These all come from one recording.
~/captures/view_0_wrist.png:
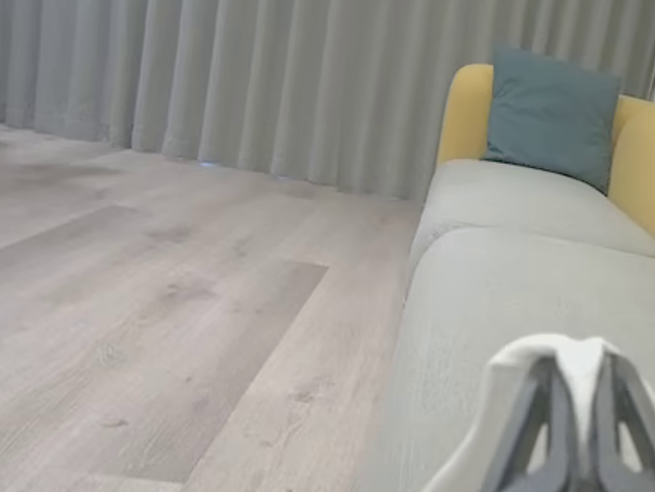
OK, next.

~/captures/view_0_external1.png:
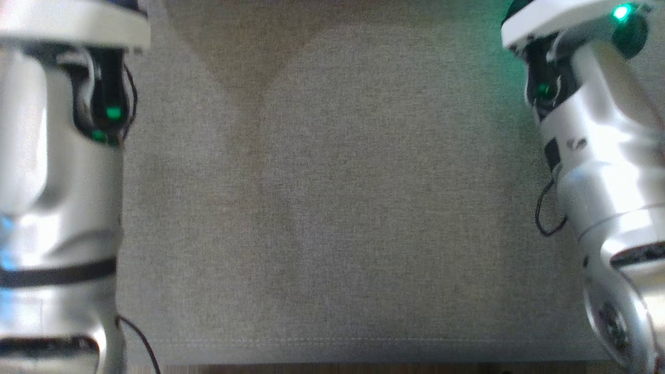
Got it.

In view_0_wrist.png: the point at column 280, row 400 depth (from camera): 1.43 m
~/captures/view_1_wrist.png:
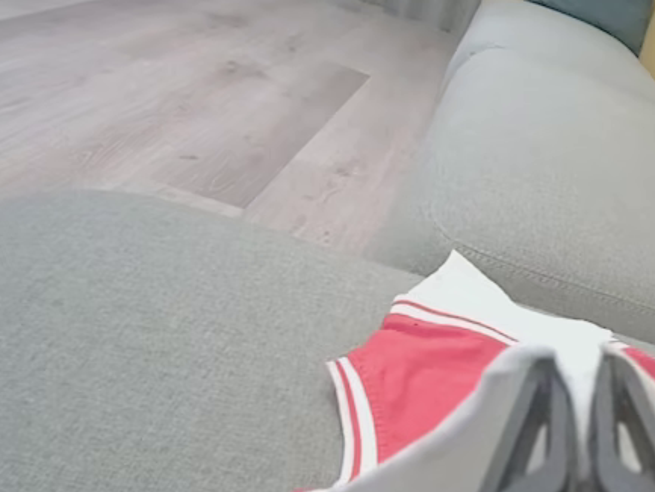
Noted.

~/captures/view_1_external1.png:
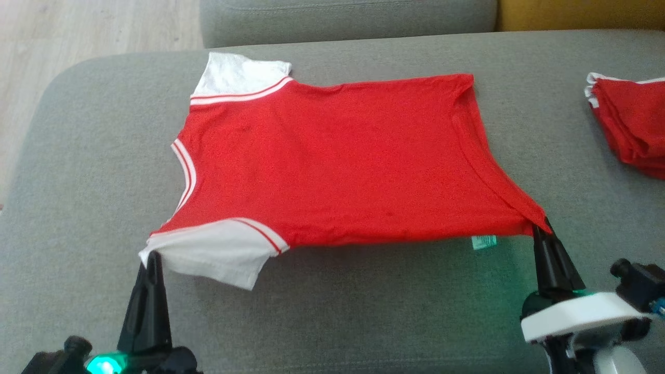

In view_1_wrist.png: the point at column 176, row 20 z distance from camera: 2.43 m
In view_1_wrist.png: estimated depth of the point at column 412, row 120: 2.20 m
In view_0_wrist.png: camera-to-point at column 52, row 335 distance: 1.62 m
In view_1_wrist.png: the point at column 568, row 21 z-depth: 2.39 m
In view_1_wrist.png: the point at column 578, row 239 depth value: 0.71 m
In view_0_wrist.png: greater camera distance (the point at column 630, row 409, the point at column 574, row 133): the point at column 574, row 133
